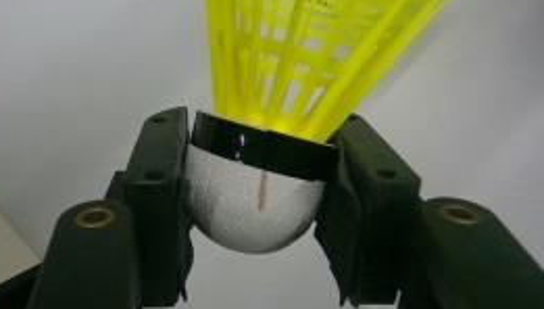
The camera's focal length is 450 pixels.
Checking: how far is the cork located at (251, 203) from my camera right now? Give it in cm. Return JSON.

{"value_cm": 9.0}

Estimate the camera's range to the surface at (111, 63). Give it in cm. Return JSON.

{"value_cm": 23.8}

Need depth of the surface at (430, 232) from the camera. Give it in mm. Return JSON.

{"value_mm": 73}

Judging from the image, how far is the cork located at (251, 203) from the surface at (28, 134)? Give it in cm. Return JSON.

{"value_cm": 18.1}

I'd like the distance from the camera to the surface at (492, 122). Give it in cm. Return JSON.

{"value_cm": 27.6}

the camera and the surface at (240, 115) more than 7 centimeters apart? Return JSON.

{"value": true}

